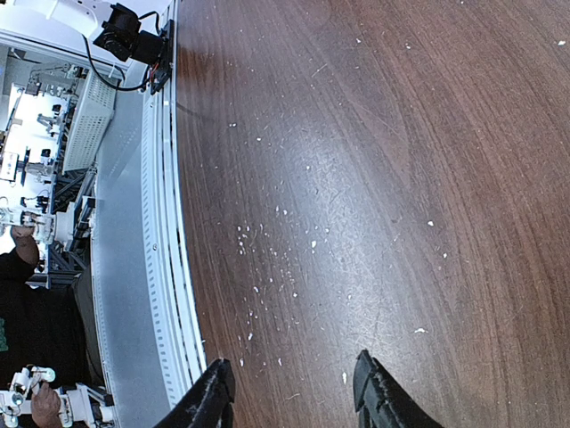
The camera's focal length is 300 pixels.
pixel (445, 26) z distance from camera (inches)	6.6
range pixel (343, 90) to pixel (38, 149) (inches)	157.4
far object pixel (343, 90) vs pixel (431, 163)	pixel (343, 90)
pixel (38, 149) camera distance (inches)	106.7
pixel (195, 200)-pixel (347, 54) closer to camera	pixel (347, 54)
sensor-to-pixel (536, 136) distance (inches)	5.1
